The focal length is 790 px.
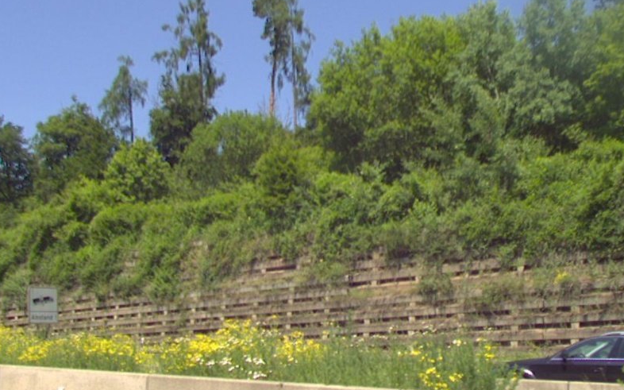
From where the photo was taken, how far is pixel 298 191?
40.5 metres

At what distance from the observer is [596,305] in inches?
1128

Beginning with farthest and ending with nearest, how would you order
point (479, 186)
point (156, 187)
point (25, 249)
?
point (156, 187) > point (25, 249) > point (479, 186)

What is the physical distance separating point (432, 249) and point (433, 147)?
825 cm

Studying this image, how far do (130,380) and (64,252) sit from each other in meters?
46.8

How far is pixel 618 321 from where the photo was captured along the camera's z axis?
92.3ft

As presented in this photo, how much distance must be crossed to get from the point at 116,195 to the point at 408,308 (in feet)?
106

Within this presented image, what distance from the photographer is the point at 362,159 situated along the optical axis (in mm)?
43609

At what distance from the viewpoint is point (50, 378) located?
1022 centimetres

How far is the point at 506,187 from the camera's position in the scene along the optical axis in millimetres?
32951

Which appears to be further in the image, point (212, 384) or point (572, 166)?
point (572, 166)

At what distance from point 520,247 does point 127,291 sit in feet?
81.9

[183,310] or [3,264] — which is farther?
[3,264]

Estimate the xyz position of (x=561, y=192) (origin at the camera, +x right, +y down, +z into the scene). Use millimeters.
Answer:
(9806, -53, 31567)

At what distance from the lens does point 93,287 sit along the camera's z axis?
164 feet

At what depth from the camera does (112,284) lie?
159 ft

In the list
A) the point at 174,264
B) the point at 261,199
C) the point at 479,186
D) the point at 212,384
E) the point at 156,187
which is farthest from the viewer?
the point at 156,187

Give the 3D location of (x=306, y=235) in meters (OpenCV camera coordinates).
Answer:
(-0.27, 1.96, 39.52)

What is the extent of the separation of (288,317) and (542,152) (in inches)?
550

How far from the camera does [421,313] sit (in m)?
33.4

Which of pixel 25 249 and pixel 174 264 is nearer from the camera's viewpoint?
pixel 174 264

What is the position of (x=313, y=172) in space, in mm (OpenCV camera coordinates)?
(81, -1100, 42050)

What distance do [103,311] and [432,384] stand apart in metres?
43.9
